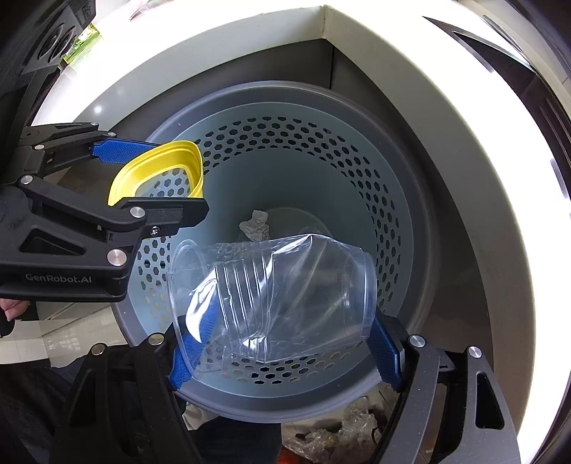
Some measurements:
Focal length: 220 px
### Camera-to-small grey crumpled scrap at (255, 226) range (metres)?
~0.360 m

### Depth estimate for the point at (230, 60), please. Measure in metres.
~0.122 m

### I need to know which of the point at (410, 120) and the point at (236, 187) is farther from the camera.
the point at (236, 187)

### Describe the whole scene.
Two black grippers are working above a round, perforated grey-blue bin that has a small crumpled scrap inside. One gripper holds a clear plastic item over the bin, while the other, at the left, is by a yellow-rimmed item. A white surface with a curved edge runs along the top and right.

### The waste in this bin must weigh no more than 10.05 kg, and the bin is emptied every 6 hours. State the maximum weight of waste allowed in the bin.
The waste may weigh at most 10.05 kg.

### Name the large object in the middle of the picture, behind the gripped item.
It is a round grey-blue bin with rows of small holes in its sides.

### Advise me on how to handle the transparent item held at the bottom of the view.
Grip it gently by its sides, since thin clear plastic can crush or crack if squeezed too hard.

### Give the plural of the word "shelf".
Shelves

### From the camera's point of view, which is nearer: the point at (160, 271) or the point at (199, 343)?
the point at (199, 343)

